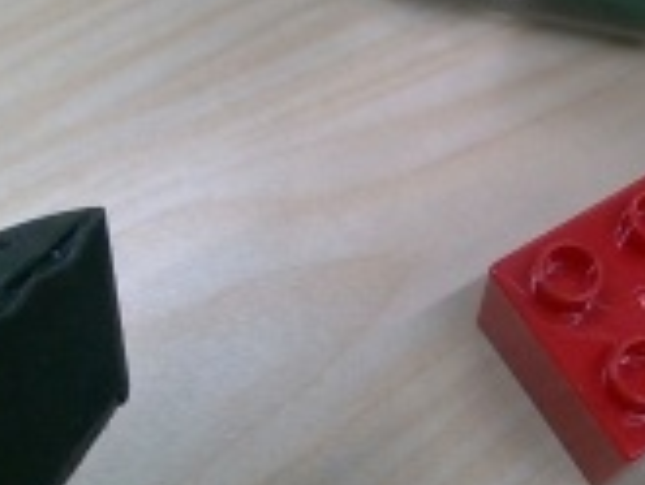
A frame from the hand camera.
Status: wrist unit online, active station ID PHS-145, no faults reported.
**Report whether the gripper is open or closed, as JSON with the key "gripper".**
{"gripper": "open"}

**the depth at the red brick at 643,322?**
Roughly 11.1 centimeters.

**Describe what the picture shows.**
A red toy brick with round studs lies on a pale wood-grain surface at the right, with a dark gripper finger at the left and a blurry dark green object at the top right.

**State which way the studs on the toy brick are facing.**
Facing up

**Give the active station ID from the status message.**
The active station ID is PHS-145.

